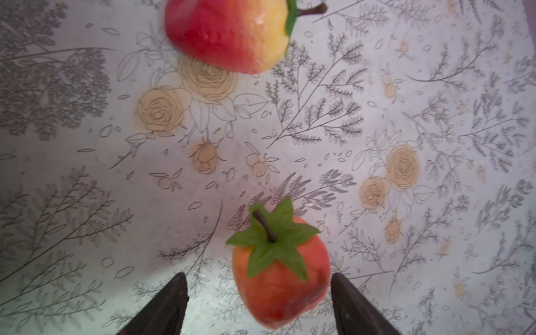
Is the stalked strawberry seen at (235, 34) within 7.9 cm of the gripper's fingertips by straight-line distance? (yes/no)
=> no
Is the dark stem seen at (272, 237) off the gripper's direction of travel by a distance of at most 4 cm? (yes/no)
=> yes
